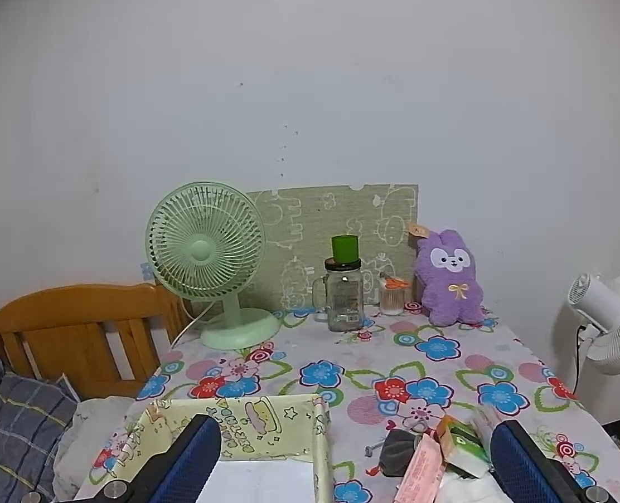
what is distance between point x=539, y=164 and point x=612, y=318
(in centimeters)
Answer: Straight-line distance, point x=539, y=164 to point x=612, y=318: 43.0 cm.
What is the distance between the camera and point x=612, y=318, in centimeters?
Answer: Point x=612, y=318 lies at roughly 58.6 cm from the camera.
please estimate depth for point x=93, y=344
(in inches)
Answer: Point x=93, y=344 is at a depth of 32.6 in.
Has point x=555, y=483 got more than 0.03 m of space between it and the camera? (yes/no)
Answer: yes
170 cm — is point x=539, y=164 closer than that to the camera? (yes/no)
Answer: yes
